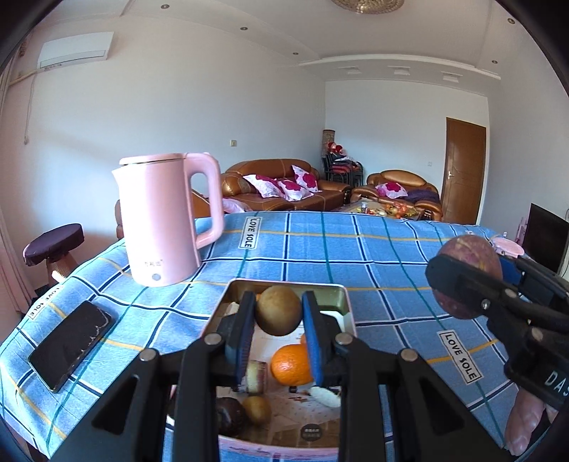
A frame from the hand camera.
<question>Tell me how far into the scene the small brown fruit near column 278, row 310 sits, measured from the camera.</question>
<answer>0.10m</answer>
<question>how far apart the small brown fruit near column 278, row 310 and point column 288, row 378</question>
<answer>0.10m</answer>
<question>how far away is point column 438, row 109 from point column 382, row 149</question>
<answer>1.54m</answer>
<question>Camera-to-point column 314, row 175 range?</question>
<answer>3.48m</answer>
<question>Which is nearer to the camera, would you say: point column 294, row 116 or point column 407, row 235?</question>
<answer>Point column 407, row 235</answer>
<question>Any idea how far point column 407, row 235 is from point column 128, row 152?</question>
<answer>2.28m</answer>
